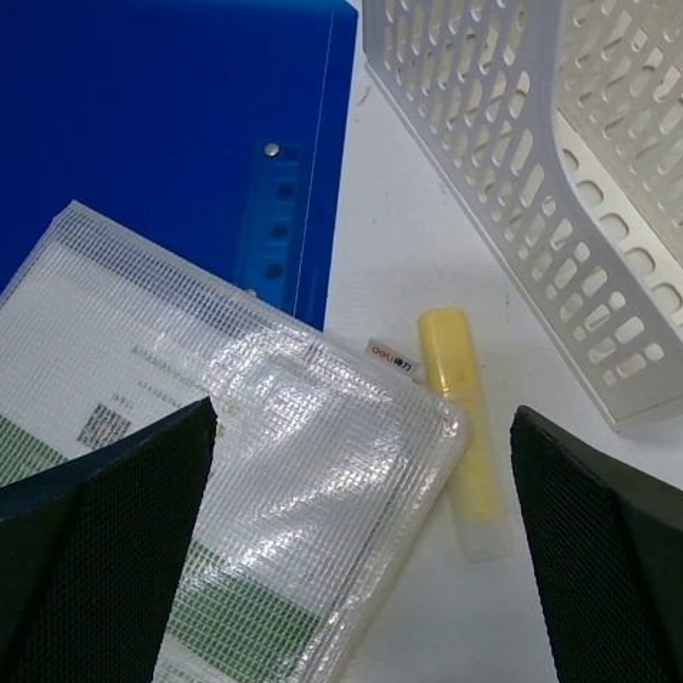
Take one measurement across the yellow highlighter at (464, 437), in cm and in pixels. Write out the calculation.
Actual size ≈ 11.8 cm
Endpoints: (438, 310), (489, 559)
Apparent size = √((489 - 438)² + (559 - 310)²) = 254 px
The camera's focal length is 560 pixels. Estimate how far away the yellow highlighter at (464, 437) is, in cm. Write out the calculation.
Depth = focal length × actual size / apparent size = 560 × 11.8 / 254 = 26.0 cm
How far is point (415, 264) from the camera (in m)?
0.30
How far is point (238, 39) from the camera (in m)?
0.33
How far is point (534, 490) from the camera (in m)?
0.12
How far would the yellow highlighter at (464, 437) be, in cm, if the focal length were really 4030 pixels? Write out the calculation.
Depth = focal length × actual size / apparent size = 4030 × 11.8 / 254 = 187.2 cm
